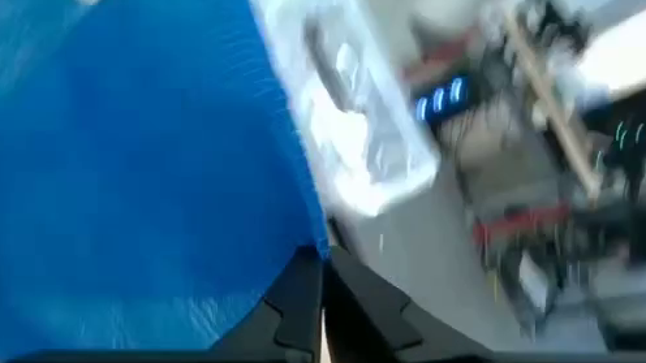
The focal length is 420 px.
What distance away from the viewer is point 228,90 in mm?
117

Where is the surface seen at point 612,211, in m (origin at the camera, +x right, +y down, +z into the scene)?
(1.891, 0.201, 2.913)

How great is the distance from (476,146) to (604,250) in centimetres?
111.7

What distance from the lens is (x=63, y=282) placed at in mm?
139

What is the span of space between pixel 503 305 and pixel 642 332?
1.240m

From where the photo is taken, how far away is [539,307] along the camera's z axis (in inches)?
122.45

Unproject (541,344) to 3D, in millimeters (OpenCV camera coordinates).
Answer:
(1592, 1199, 3182)

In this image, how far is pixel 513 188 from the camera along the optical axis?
3.114m

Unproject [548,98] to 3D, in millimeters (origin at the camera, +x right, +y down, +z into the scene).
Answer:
(1392, -514, 2745)

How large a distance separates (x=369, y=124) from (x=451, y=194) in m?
2.923

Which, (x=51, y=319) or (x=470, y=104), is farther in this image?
(x=470, y=104)

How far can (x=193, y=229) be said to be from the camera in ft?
0.422

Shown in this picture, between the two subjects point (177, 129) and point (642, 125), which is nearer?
point (177, 129)

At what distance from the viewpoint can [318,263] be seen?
90mm

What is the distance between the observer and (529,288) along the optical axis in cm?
312.3

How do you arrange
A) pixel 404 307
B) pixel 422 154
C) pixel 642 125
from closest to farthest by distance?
pixel 404 307 < pixel 422 154 < pixel 642 125

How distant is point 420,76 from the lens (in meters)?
3.213

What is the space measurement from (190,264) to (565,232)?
3437 mm

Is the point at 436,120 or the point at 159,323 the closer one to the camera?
the point at 159,323

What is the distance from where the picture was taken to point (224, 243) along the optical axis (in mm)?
126

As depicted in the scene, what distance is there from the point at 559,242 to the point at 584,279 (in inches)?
13.43

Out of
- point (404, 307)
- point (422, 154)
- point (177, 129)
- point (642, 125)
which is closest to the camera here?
point (404, 307)

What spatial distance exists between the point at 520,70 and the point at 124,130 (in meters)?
2.998
